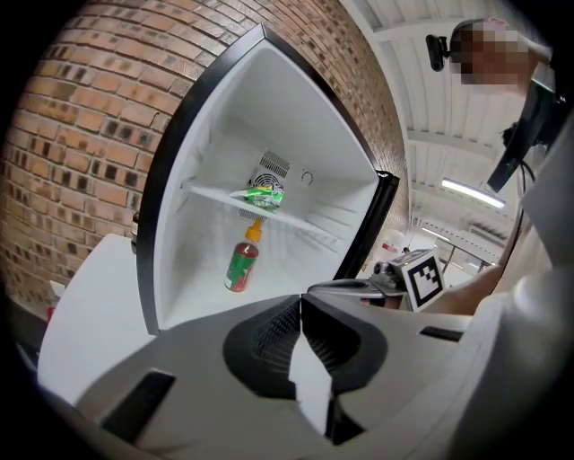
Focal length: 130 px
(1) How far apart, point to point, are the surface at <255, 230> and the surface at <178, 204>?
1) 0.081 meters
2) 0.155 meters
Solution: 2
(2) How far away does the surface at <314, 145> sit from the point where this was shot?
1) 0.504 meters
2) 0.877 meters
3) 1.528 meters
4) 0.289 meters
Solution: 4
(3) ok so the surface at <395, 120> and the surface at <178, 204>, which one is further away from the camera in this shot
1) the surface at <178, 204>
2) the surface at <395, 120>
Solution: 2
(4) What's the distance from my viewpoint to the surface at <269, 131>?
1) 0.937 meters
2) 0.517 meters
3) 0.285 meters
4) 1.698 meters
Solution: 3
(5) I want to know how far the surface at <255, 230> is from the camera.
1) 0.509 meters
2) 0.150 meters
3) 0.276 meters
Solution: 3
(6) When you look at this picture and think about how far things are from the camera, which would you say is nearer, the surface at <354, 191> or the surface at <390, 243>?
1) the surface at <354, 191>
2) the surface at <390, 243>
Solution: 1
